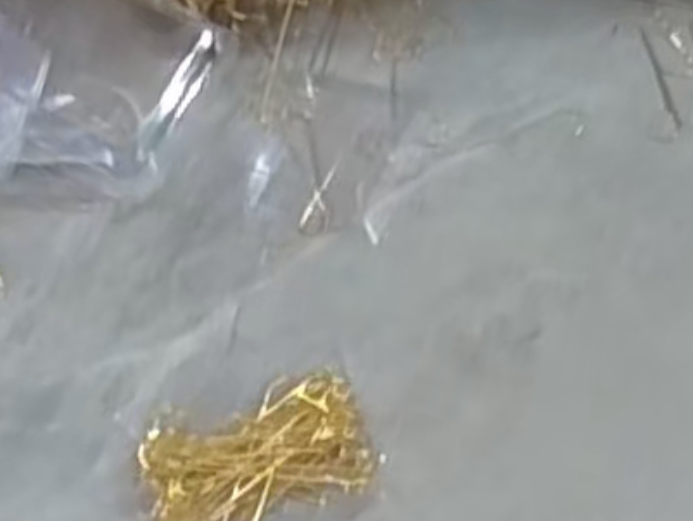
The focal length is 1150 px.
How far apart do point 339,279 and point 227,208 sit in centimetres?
5.8

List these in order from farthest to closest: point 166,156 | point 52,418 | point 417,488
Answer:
point 166,156, point 52,418, point 417,488

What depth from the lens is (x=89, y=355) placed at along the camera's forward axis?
0.423 meters

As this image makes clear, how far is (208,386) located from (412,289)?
7.8 centimetres

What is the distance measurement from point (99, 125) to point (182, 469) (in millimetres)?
163

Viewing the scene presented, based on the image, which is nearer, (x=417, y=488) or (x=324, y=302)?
(x=417, y=488)

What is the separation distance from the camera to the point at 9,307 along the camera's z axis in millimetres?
442

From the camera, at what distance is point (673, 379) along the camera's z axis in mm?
379

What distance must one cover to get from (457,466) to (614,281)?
0.090m

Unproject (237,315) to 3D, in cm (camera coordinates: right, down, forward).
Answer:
(-3.8, 2.0, 42.5)

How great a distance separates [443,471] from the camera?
14.71 inches

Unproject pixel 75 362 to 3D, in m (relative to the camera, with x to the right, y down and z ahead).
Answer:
(-0.094, 0.036, 0.422)

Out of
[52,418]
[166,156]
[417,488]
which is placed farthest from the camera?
[166,156]

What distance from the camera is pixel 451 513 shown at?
0.365 m

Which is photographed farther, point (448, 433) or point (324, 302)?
point (324, 302)

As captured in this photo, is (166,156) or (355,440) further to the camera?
(166,156)

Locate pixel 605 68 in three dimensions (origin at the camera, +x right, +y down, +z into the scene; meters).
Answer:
(0.108, -0.080, 0.465)

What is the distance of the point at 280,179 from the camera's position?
45.6 centimetres

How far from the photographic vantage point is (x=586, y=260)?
41.1 cm

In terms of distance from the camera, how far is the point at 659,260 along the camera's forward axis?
0.408 metres

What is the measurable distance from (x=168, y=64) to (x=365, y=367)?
167 millimetres

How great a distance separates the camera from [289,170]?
458mm

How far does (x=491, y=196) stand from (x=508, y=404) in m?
0.088
